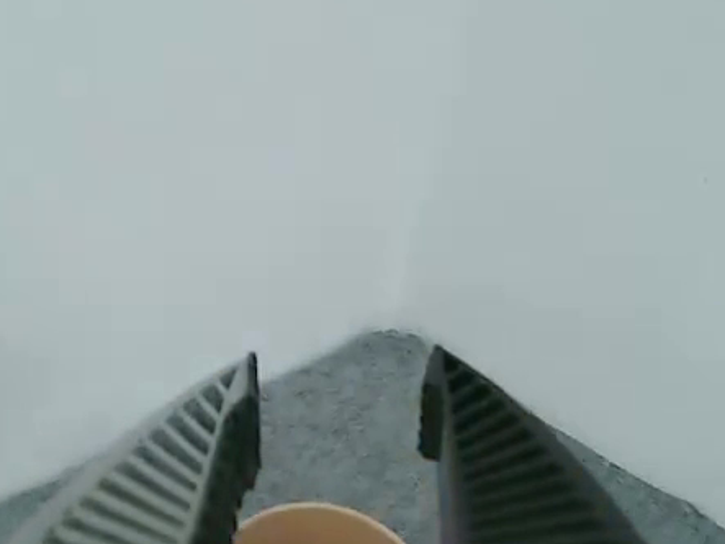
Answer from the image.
the depth at the spot at (203, 133), in millimetres?
=> Around 472 mm
What's the range from the camera to the spot at (406, 512), in millimetres?
=> Around 533 mm
How far is the spot at (144, 222) from where the picture was taken, in millimetres?
=> Around 466 mm
Say the depth of the spot at (426, 521). Give it in millimetres.
=> Around 529 mm
Distance of the spot at (51, 354) from the lens, in millimetres?
=> Around 455 mm
Taking depth into account, what's the distance between the spot at (426, 521) and the spot at (144, 222), in millimetres?
=> Around 284 mm
Report the depth value at the spot at (573, 261). Give it in millimetres.
=> Around 603 mm
